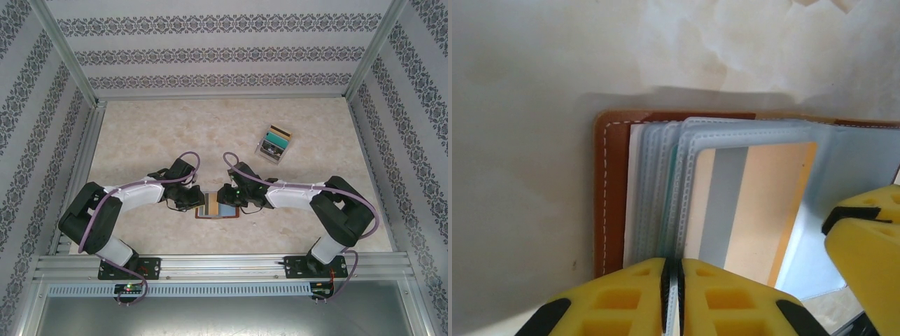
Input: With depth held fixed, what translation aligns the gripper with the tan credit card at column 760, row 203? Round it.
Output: right 3 centimeters; up 2 centimeters
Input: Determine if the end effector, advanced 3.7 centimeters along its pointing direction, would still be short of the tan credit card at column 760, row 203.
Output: no
